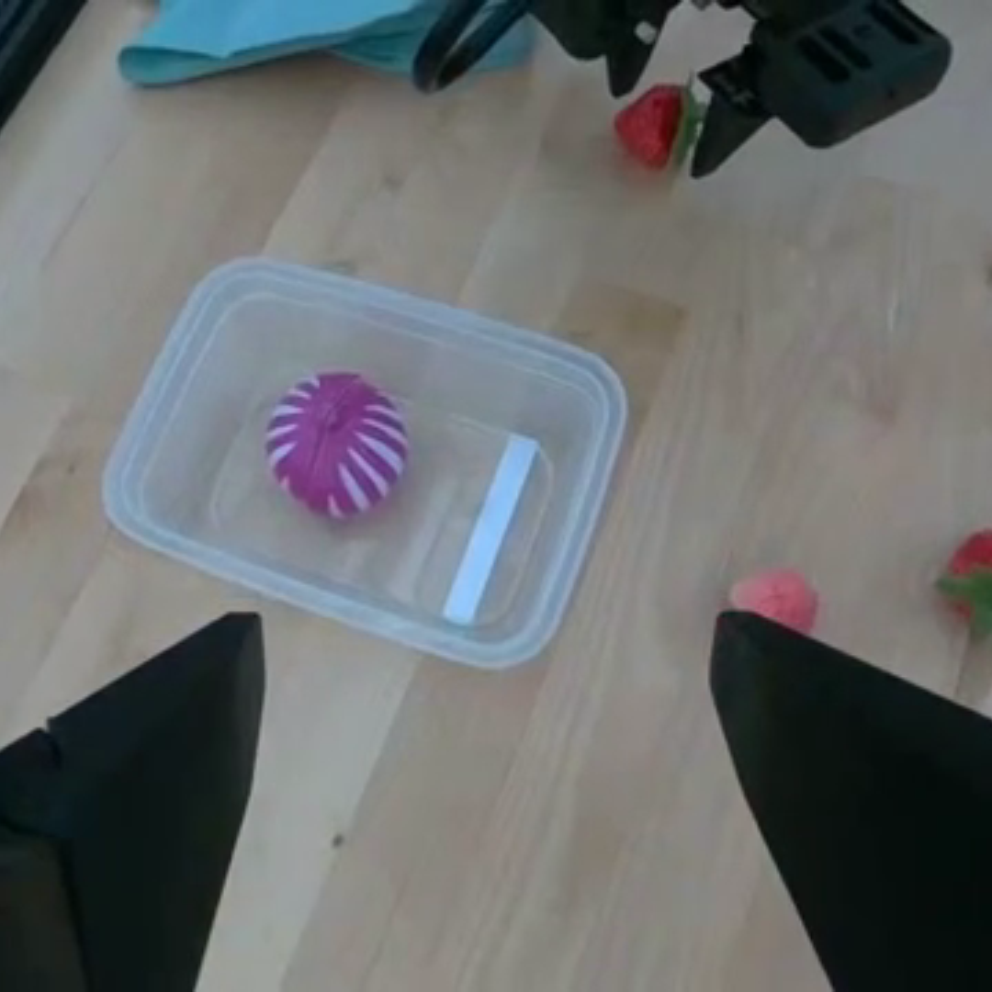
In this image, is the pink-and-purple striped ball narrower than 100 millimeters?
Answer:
yes
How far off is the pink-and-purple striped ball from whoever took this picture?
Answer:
around 330 millimeters
